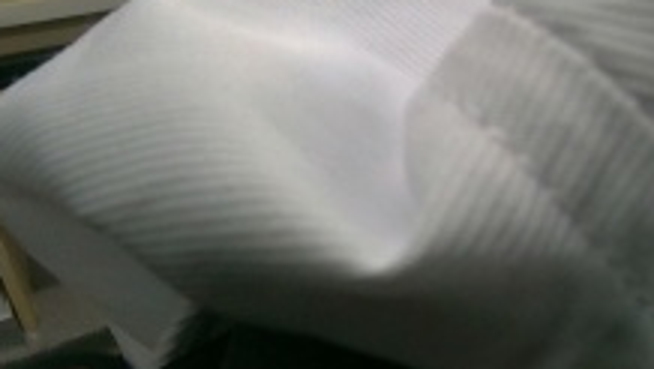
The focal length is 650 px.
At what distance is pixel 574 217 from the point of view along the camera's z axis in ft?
0.182

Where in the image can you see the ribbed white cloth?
(469,127)

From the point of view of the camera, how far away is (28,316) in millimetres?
1426

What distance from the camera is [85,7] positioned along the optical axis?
4.163ft

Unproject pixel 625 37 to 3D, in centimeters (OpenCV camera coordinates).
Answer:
(2.6, -1.3, 5.3)

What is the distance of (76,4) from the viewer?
1.262m

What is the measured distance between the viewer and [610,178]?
55 mm

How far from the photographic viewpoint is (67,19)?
1.276 m

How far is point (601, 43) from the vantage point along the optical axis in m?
0.054

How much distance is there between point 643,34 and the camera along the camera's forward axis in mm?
53

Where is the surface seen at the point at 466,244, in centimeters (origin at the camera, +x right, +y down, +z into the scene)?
(1.2, 0.5, 5.7)
